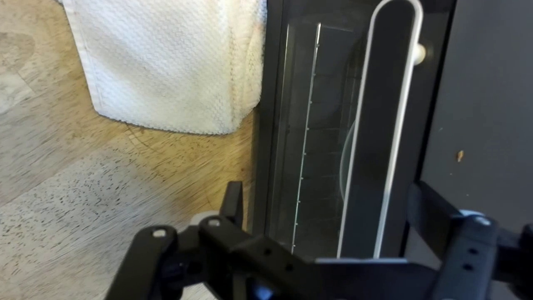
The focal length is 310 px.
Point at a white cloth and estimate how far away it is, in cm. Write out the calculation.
Position in the image: (171, 51)
Endpoints: (83, 66), (262, 66)
Apparent size = 262 - 83 = 179 px
Actual size ~ 16.2 cm
Depth = focal length * actual size / apparent size = 310 * 16.2 / 179 = 28.1 cm
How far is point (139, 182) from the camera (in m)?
0.314
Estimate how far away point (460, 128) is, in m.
0.185
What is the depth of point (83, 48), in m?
0.255
